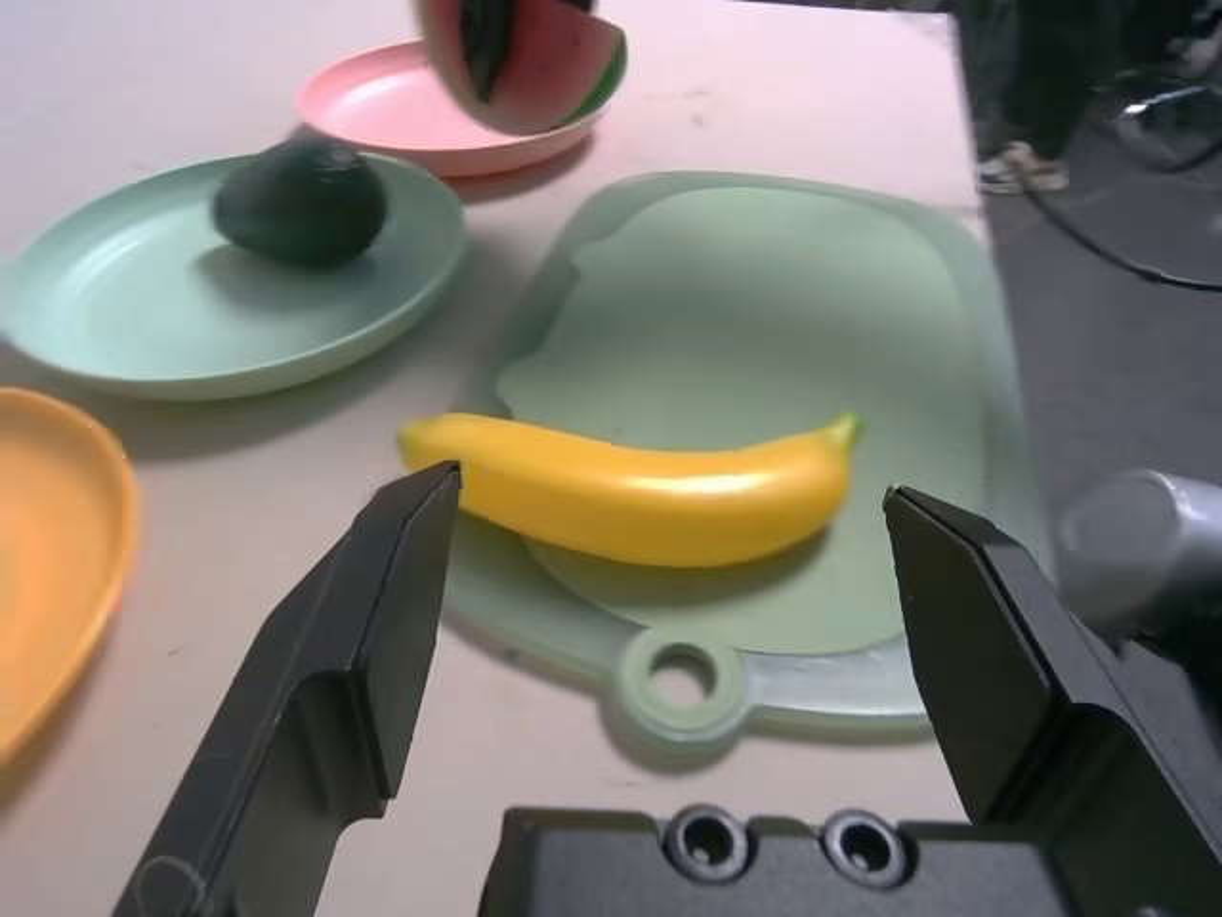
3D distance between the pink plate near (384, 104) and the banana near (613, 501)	15.5 in
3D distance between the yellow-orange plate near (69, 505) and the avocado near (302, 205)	6.1 in
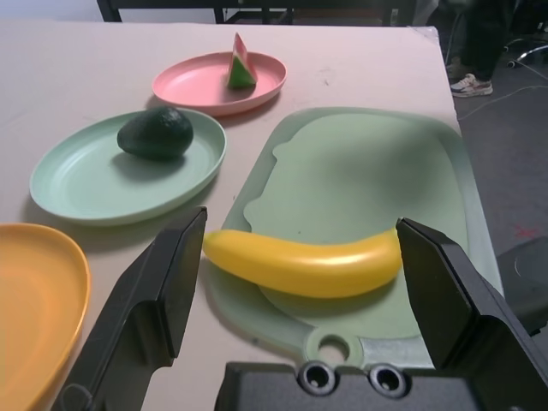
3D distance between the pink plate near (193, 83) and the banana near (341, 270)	15.9 in
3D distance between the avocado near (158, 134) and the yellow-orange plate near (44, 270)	6.2 in
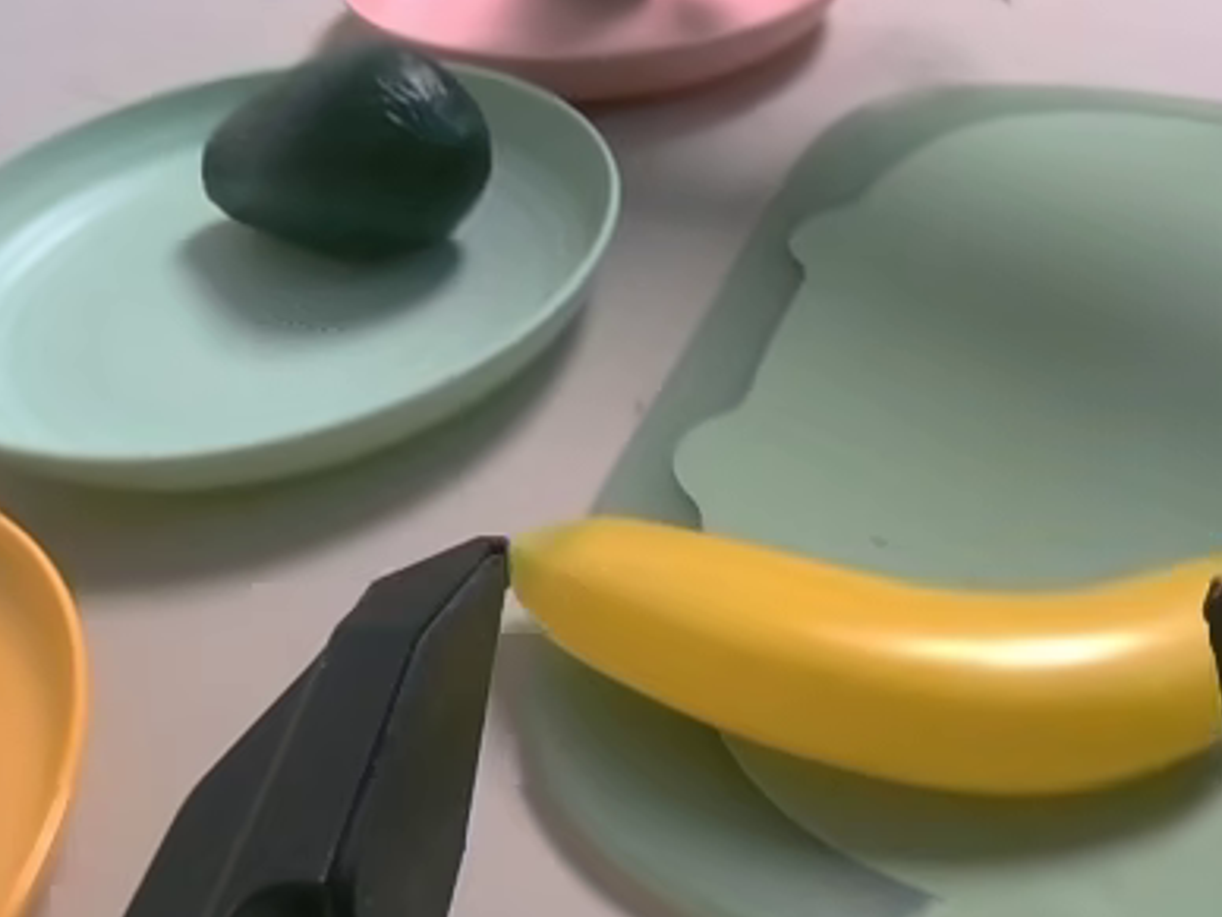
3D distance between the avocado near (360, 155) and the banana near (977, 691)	8.9 in
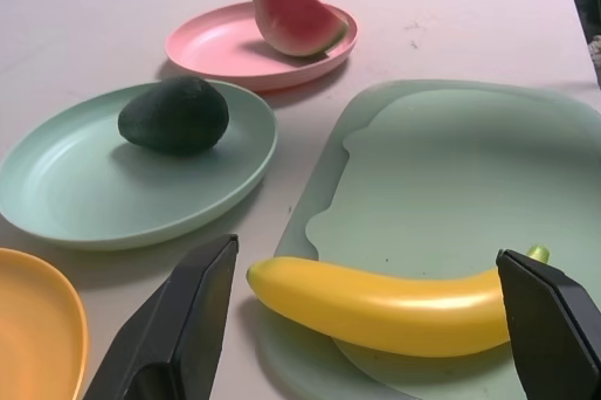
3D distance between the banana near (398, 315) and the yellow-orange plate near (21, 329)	8.0 in
